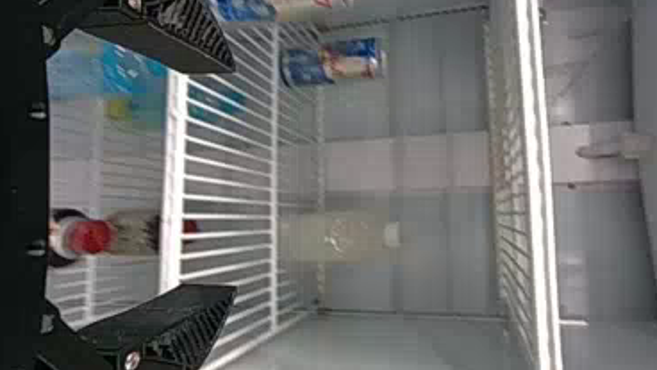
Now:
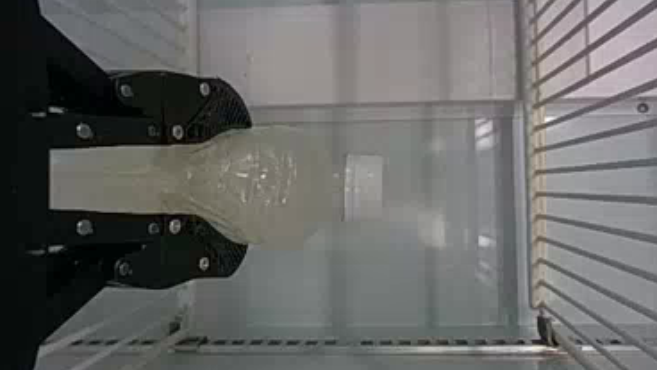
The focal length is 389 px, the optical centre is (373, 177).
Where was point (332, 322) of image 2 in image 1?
[395, 305]
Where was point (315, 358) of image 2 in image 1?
[385, 318]
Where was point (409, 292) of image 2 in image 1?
[437, 290]
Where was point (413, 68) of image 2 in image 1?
[434, 170]
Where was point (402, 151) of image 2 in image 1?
[431, 212]
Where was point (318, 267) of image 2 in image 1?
[387, 275]
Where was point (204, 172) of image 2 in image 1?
[341, 232]
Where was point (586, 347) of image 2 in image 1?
[524, 318]
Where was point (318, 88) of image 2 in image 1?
[386, 181]
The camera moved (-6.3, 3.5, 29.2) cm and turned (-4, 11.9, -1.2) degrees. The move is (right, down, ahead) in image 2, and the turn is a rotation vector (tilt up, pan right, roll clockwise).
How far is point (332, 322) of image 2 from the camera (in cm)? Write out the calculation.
In image 1: (395, 305)
Lens distortion: small
Without the rotation = (395, 305) rotated by (4, -11.9, 1.2) degrees = (312, 276)
Disparity in y = 276 - 322 = -46 px
Pixels from centre = 276 - 177 = 99 px
Depth = (focal length * move down - pixels from centre * move ahead) / disparity = (389 * 3.5 - 99 * 29.2) / (-46) = (1361.5 - 2890.8) / (-46) = -1529.3 / (-46) = 33.2 cm
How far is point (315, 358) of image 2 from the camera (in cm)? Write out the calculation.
In image 1: (385, 318)
Lens distortion: small
Without the rotation = (385, 318) rotated by (4, -11.9, 1.2) degrees = (301, 289)
Disparity in y = 289 - 358 = -69 px
Pixels from centre = 289 - 177 = 112 px
Depth = (focal length * move down - pixels from centre * move ahead) / disparity = (389 * 3.5 - 112 * 29.2) / (-69) = (1361.5 - 3270.4) / (-69) = -1908.9 / (-69) = 27.7 cm
